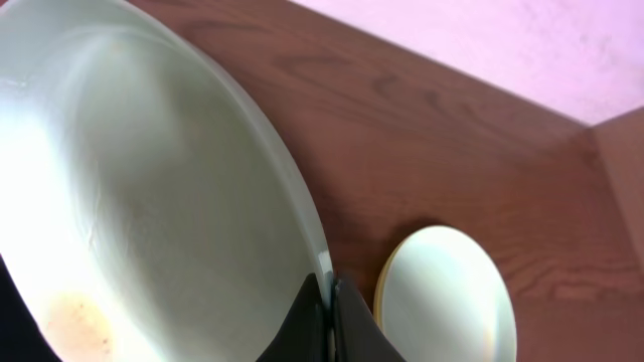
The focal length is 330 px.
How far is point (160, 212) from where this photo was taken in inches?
5.54

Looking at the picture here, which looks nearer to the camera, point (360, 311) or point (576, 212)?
point (360, 311)

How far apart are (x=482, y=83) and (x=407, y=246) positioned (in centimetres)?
37.8

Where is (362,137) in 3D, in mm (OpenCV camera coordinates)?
(53, -51, 397)

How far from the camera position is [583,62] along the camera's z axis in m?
0.513

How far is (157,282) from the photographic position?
0.150m

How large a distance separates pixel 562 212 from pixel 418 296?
361 mm

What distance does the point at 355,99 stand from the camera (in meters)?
0.414

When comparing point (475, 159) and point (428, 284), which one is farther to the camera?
point (475, 159)

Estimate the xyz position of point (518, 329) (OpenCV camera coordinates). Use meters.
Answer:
(0.246, 0.184, 0.398)

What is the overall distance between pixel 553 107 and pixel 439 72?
0.291m

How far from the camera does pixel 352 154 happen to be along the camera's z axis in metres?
0.380

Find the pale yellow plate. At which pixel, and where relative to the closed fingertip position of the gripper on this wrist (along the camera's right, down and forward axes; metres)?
(381, 287), offset (0.060, 0.067, 0.213)

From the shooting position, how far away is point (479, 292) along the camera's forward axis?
371 mm

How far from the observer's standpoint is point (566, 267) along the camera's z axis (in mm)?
483

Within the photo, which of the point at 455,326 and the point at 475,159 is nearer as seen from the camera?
the point at 455,326

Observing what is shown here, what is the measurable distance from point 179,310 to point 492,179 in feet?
1.528

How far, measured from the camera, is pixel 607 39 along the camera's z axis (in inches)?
18.53
